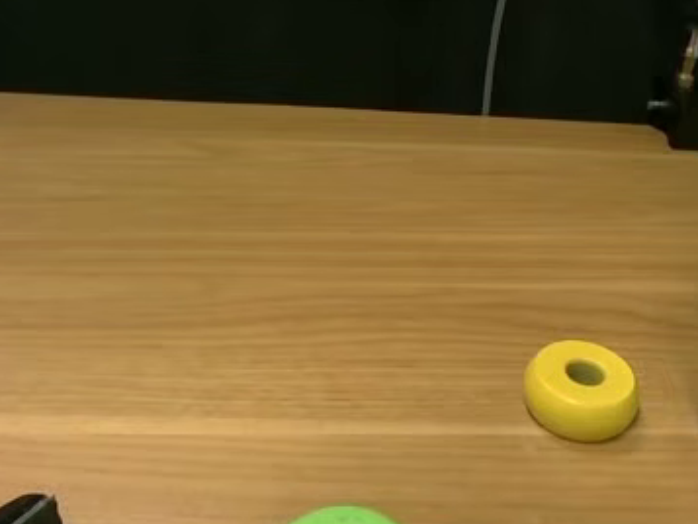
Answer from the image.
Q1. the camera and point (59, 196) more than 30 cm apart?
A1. Yes.

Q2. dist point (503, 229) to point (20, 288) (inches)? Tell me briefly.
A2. The segment joining point (503, 229) and point (20, 288) has a length of 10.5 in.

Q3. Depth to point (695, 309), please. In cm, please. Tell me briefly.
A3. Looking through the camera, point (695, 309) is about 39.3 cm away.

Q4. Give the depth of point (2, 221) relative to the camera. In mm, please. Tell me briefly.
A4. Point (2, 221) has a depth from the camera of 444 mm.

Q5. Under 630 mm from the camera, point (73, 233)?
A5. Yes.

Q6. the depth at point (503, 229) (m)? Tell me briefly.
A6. Point (503, 229) sits 0.458 m from the camera.

